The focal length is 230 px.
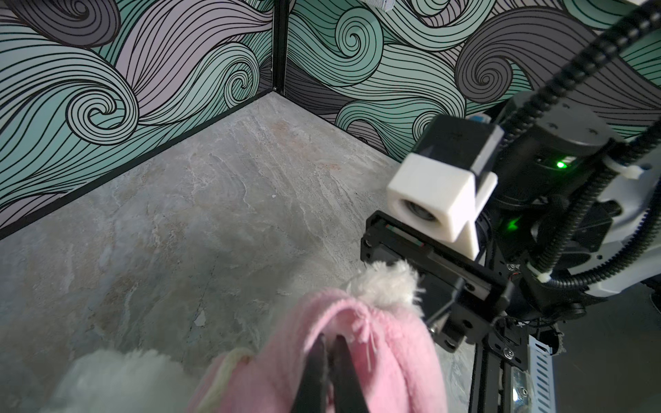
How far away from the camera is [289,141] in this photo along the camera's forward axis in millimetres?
605

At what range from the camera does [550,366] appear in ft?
1.318

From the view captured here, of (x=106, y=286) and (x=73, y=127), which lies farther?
(x=73, y=127)

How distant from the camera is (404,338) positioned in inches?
4.13

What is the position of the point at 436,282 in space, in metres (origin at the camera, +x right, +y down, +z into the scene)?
(0.067, 0.039, 0.140)

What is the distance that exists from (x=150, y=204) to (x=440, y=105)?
683 mm

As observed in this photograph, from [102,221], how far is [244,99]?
470 millimetres

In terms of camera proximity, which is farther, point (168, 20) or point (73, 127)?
point (168, 20)

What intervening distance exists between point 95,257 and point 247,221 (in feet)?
0.750

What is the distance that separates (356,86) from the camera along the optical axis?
0.667 meters

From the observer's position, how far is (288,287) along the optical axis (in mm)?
391

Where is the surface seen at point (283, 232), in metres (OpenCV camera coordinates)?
(-0.081, 0.037, 0.448)

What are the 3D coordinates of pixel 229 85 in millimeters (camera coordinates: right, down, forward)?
(-261, -324, 631)

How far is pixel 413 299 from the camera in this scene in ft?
0.451

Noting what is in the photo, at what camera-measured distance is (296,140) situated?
616mm

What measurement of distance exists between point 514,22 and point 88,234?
84.3 centimetres

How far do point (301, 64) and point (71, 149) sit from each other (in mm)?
576

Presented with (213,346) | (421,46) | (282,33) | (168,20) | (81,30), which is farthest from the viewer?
(282,33)

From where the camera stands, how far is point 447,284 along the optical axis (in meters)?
0.139

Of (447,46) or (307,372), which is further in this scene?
(447,46)

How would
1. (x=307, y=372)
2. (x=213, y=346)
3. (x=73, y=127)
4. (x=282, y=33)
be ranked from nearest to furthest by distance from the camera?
(x=307, y=372), (x=213, y=346), (x=73, y=127), (x=282, y=33)

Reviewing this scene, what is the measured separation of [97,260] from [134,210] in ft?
0.304

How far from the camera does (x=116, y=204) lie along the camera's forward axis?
1.348 feet
